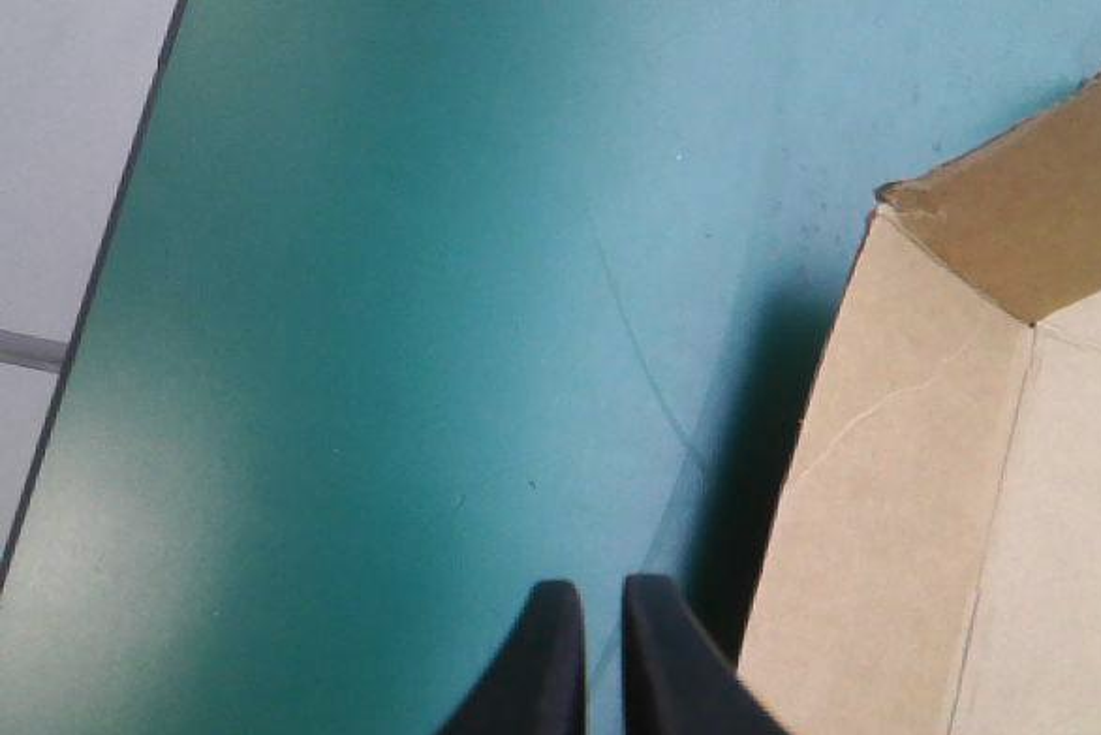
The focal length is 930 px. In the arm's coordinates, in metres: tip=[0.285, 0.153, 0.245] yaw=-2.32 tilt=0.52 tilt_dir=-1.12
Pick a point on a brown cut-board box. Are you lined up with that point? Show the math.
Brown cut-board box: at (974, 632)
Where the gripper would land: (487, 569)
Gap right in the picture ≈ 0.172 m
Gap up in the picture ≈ -0.030 m
Picture right, in the arm's axes = (cos(yaw), sin(yaw)) = (cos(-2.32), sin(-2.32)) = (-0.681, -0.732)
Picture up, in the arm's axes = (-sin(yaw), cos(yaw)) = (0.732, -0.681)
Move = gap right * picture right + gap up * picture up = 0.172 * (-0.681, -0.732) + (-0.030) * (0.732, -0.681) = (-0.139, -0.105) m
Goal = tip + move = (0.285, 0.153) + (-0.139, -0.105) = (0.146, 0.048) m
Distance to move = sqrt((-0.139)^2 + (-0.105)^2) = 0.174 m
Lined up (within 0.02 m)? 0.174 >= 0.02, so no
